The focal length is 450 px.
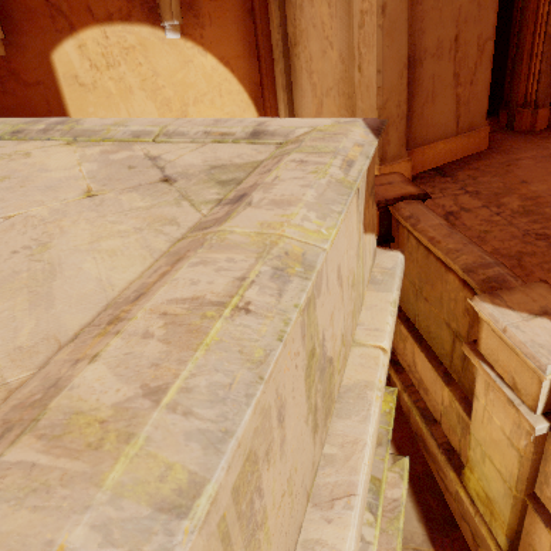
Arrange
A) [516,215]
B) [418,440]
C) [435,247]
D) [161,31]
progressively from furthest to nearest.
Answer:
[161,31], [516,215], [418,440], [435,247]

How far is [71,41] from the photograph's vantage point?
289 inches

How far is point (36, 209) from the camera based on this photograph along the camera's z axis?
181 centimetres

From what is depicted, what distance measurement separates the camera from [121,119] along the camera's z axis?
2809 mm

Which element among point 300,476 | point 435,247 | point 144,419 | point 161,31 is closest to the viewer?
point 144,419

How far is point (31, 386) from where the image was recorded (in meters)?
0.95

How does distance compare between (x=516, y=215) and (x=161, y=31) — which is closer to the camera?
(x=516, y=215)

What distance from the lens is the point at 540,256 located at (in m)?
5.32

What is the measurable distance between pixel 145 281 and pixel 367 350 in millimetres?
1291

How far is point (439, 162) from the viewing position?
823 cm

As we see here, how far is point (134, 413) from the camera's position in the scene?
817 millimetres

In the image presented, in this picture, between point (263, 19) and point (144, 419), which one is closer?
point (144, 419)

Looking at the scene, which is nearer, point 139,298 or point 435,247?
point 139,298

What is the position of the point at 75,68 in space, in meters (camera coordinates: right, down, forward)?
(-3.26, -3.45, 7.53)

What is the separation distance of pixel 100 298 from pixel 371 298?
1626 mm

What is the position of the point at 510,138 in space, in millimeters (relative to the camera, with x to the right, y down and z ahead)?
(5185, -3020, 9228)

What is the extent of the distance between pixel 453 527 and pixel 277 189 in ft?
13.7

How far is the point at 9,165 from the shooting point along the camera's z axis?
2.36 meters

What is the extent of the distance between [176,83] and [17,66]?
2.49 metres

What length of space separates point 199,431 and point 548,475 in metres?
2.89

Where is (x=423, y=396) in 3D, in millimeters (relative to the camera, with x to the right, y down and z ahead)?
(1502, 1188, 4572)

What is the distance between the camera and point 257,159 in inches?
81.8

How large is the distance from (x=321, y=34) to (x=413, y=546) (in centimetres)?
752
